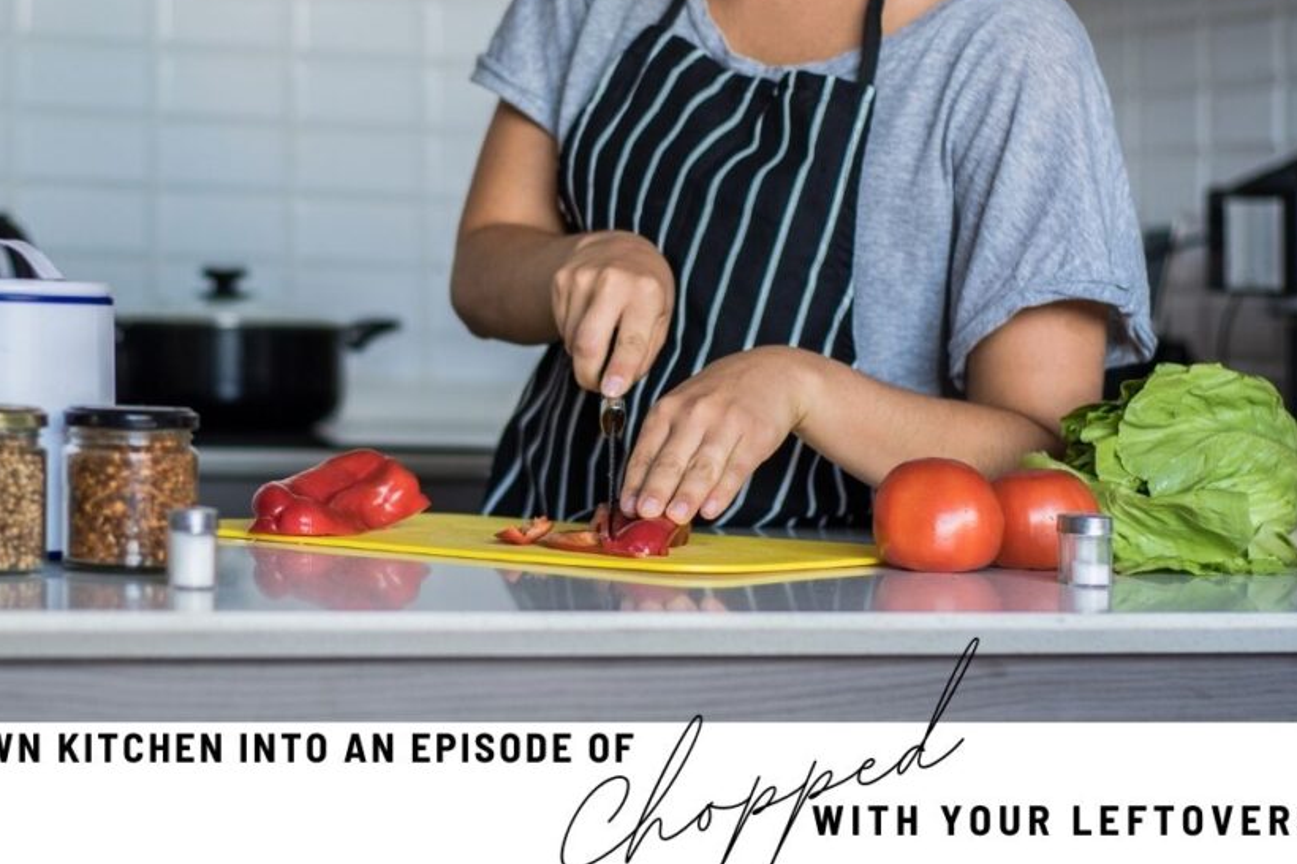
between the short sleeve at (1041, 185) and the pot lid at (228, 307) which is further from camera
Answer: The pot lid
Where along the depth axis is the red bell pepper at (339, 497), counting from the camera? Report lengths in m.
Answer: 2.02 m
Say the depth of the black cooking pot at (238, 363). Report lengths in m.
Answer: 3.03 m
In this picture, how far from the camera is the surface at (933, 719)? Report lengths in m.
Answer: 1.76 m
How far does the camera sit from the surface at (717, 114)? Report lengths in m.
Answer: 2.22 m
